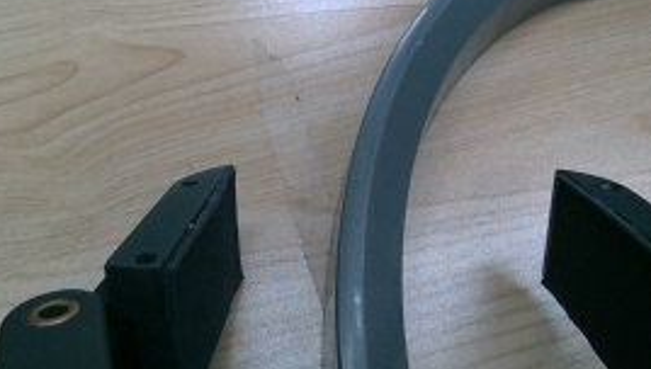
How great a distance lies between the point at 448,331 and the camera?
0.340 ft

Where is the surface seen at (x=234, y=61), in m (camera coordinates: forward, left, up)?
(0.136, 0.023, 0.032)

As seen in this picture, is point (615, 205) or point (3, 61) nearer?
point (615, 205)

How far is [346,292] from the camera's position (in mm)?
85

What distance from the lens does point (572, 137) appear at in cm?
12.9

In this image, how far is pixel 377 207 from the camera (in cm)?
9.3

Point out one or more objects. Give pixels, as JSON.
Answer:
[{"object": "grey ring", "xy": [368, 248]}]

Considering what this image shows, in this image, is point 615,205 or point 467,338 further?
point 467,338

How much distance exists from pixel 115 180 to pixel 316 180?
0.044 m

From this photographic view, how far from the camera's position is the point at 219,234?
84 mm

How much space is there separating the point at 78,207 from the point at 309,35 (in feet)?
0.235

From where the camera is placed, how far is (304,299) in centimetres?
10.6

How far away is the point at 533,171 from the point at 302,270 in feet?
0.195

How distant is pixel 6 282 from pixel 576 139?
130 millimetres

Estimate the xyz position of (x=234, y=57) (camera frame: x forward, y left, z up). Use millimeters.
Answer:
(137, 23, 33)

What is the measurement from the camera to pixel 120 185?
4.59 inches

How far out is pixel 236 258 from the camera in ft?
0.346

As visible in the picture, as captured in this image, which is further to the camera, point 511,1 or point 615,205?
point 511,1
